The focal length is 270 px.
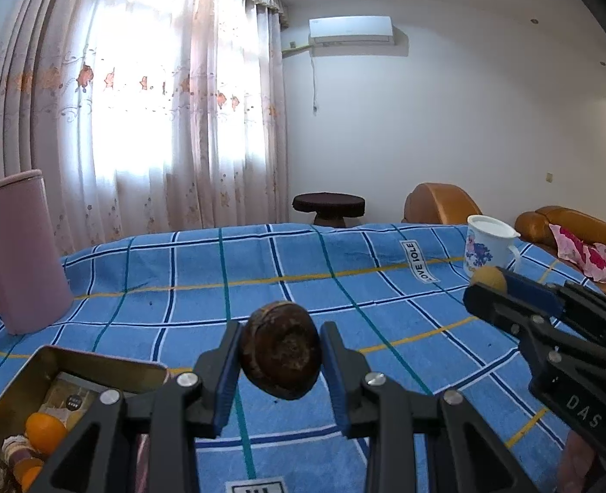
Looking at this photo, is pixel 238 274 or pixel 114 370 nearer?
pixel 114 370

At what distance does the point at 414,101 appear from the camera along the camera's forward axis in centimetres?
205.6

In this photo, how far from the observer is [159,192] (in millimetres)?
1145

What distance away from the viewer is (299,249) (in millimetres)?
402

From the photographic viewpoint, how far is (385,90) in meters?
2.099

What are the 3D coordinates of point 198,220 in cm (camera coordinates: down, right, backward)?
(-14.7, -57.1, -136.9)

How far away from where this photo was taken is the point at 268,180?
2.181 m

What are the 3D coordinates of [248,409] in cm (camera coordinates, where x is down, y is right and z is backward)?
(12.4, -4.0, -17.1)

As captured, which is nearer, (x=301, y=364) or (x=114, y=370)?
(x=301, y=364)

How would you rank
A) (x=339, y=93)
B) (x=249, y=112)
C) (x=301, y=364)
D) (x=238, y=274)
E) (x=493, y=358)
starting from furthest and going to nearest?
(x=339, y=93) > (x=249, y=112) > (x=238, y=274) > (x=493, y=358) > (x=301, y=364)

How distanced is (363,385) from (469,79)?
289.9 centimetres

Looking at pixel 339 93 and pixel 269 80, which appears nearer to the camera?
pixel 269 80

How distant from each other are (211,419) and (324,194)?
2.379m

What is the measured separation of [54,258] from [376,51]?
109.16 inches

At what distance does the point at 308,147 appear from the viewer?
2481 mm

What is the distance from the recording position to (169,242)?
376 millimetres

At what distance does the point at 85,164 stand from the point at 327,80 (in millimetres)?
2256

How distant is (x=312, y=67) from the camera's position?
2.206m

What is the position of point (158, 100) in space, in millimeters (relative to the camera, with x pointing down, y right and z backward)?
(-748, -700, -1035)

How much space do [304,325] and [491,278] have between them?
0.111 m

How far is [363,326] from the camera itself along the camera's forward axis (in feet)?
0.916

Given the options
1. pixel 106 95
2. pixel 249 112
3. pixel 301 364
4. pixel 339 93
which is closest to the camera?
pixel 301 364

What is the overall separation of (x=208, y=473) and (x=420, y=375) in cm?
19.3
